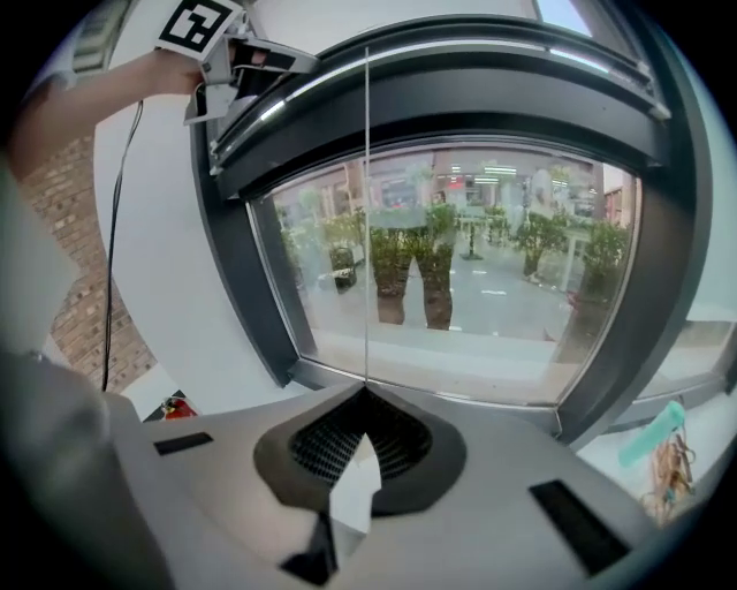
What's the camera depth reading for pixel (337,297)? Answer in cm. A rough figure will do.
Answer:
45
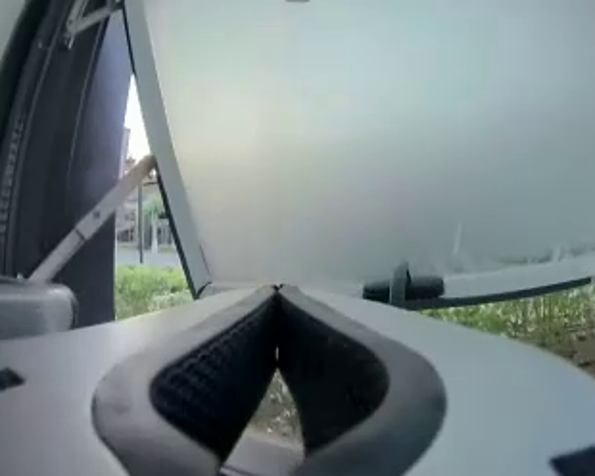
What's the camera depth reading for pixel (98,311)? Answer in cm. A rough figure will do.
Answer:
47
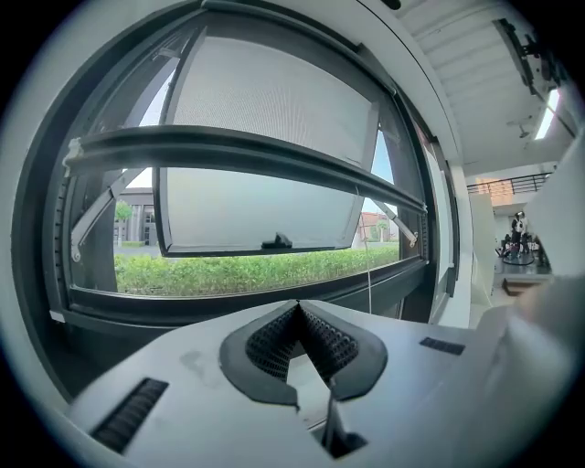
What's the camera depth reading for the hedge at (256,270)? Answer in cm. A rough figure will do.
Answer:
110
